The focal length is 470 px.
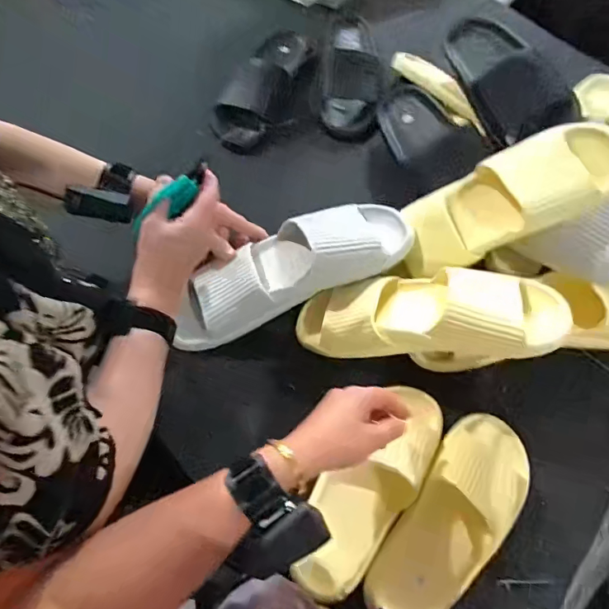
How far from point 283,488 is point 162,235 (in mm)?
262

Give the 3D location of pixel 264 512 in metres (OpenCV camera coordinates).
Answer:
(-0.032, 0.167, 0.380)

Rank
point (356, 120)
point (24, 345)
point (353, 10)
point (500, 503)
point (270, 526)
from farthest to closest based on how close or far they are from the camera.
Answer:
point (353, 10) → point (356, 120) → point (500, 503) → point (270, 526) → point (24, 345)

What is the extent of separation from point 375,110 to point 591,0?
67.3 centimetres

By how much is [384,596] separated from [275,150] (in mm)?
632

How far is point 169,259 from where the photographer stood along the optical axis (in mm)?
476

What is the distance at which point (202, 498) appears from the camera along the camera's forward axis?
377mm

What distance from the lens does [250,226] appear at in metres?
0.65

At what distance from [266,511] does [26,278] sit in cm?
31.0

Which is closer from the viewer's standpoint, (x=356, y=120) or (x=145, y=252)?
(x=145, y=252)

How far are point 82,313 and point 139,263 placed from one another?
3.68 inches

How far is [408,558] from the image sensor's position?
0.51 meters

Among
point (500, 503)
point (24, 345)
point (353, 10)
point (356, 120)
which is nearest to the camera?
point (24, 345)

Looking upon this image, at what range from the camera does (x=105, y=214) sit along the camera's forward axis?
588 mm

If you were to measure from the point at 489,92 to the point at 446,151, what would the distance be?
9.3cm

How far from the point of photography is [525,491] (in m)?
0.53

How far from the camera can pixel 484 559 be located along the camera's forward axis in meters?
0.50

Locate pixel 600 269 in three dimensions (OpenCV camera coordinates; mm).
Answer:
(341, -40, 547)

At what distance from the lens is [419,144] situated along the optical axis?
718mm

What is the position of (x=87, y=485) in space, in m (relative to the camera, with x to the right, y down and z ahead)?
(-0.161, 0.134, 0.350)

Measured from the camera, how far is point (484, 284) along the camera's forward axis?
0.52 metres

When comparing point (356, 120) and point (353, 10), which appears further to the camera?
point (353, 10)

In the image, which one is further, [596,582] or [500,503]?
[500,503]
